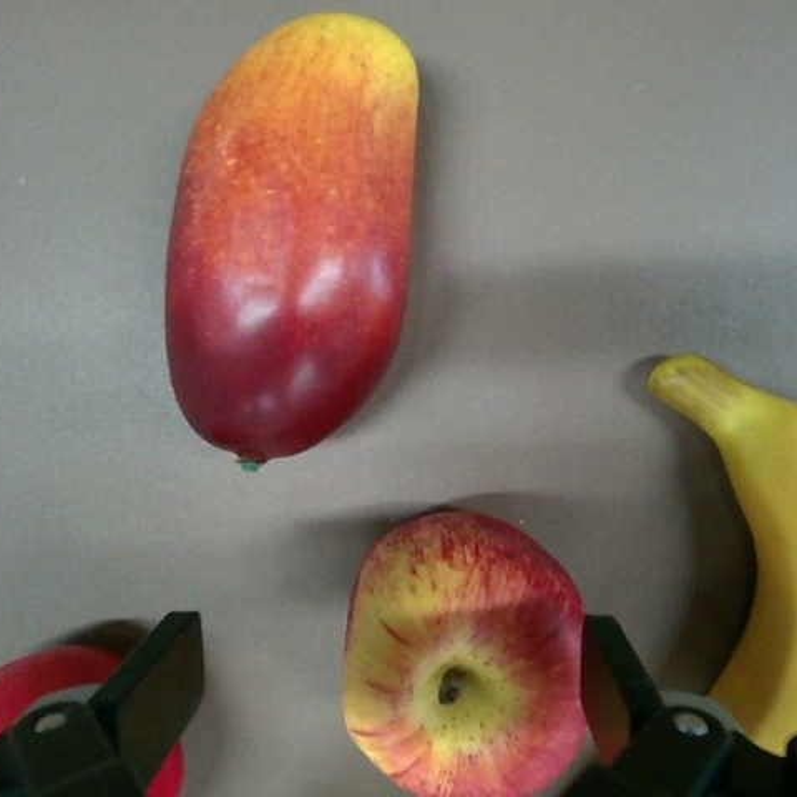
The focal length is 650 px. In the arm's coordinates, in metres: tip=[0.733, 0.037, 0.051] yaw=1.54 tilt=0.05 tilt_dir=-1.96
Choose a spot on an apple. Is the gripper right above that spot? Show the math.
Apple: pixel (465, 650)
Going straight down, the gripper lands at: (391, 648)
Offset right in the picture ~ 0.019 m
Offset up in the picture ~ 0.004 m
Picture right, in the arm's axes = (cos(yaw), sin(yaw)) = (cos(1.54), sin(1.54)) = (0.031, 1.000)
Picture up, in the arm's axes = (-sin(yaw), cos(yaw)) = (-1.000, 0.031)
Move = offset right * picture right + offset up * picture up = 0.019 * (0.031, 1.000) + 0.004 * (-1.000, 0.031) = (-0.003, 0.019) m
Goal = tip + move = (0.733, 0.037) + (-0.003, 0.019) = (0.730, 0.056) m
Distance to move = sqrt((-0.003)**2 + 0.019**2) = 0.019 m
Lined up (within 0.02 m)? 0.019 < 0.02, so yes
